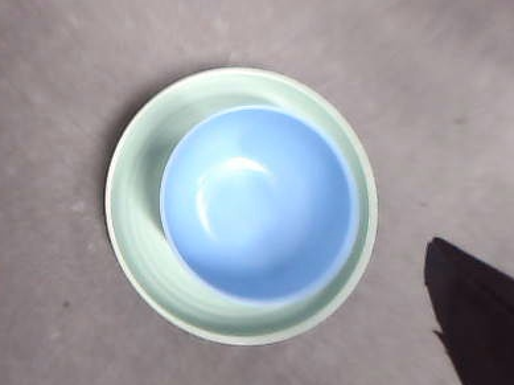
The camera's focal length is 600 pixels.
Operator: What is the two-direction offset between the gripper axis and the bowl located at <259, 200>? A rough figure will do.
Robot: right 4 cm, down 15 cm
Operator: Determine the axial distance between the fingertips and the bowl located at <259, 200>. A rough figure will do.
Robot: 30 cm
